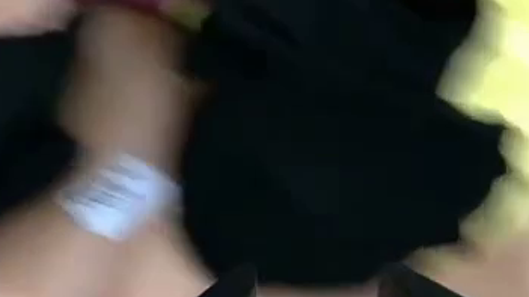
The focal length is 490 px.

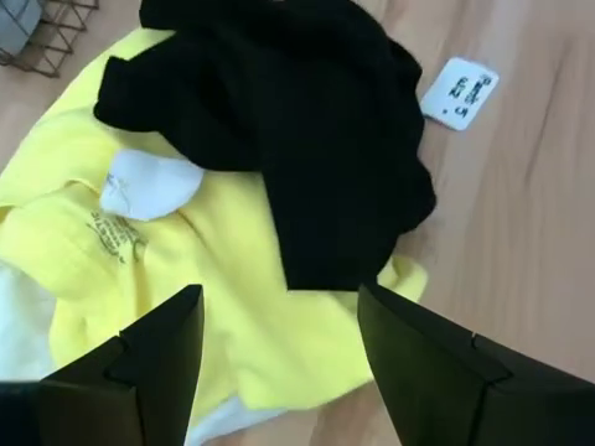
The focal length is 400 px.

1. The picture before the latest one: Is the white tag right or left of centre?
Left.
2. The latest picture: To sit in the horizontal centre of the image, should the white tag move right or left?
Left.
